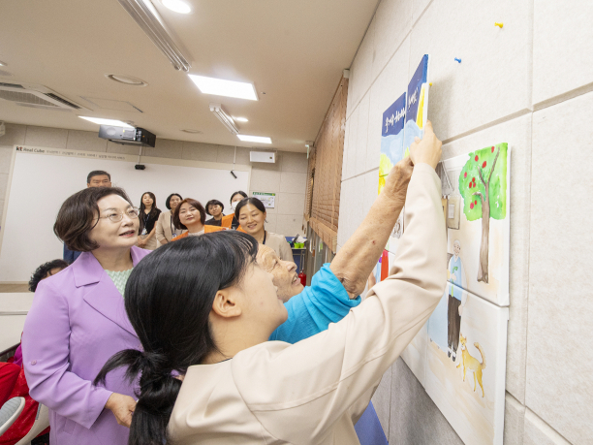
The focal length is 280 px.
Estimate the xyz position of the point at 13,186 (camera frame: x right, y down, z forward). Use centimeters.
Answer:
(-571, -72, 569)

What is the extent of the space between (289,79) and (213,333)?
8.76 feet

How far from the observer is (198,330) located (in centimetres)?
70

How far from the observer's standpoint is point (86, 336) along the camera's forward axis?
1127 mm

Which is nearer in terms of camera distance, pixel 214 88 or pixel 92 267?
pixel 92 267

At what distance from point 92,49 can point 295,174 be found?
4.51 meters

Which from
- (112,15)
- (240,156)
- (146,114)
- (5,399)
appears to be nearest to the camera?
(5,399)

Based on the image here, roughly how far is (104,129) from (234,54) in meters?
3.92

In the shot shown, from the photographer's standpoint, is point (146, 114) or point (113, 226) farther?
point (146, 114)

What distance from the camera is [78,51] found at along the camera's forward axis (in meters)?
2.47

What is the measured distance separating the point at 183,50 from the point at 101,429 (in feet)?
8.38

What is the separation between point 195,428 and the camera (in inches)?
21.9

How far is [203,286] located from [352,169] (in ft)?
4.90

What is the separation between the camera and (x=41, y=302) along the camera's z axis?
3.55ft

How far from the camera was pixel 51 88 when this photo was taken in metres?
3.40

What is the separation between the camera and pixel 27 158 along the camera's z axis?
18.8ft

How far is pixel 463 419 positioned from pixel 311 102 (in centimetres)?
328

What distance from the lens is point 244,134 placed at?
511 centimetres

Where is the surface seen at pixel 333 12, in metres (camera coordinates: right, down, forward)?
(0.23, -1.31, 1.77)

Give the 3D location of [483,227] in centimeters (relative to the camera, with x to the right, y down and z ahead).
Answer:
(41, 1, 63)

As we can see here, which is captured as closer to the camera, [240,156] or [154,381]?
[154,381]

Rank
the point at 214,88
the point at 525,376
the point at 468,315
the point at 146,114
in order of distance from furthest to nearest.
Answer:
the point at 146,114
the point at 214,88
the point at 468,315
the point at 525,376

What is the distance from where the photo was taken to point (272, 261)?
1.04 metres
